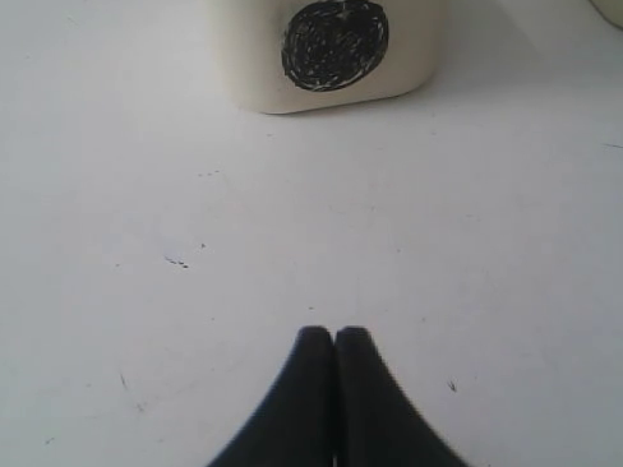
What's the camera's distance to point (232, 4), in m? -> ~0.348 metres
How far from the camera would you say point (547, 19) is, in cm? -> ~49.5 centimetres
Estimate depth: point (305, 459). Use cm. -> ~7.5 centimetres
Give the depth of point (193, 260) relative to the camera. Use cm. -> ~32.3 centimetres
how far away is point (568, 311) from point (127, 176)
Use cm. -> ~25.3 centimetres
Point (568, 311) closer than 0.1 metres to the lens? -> Nope
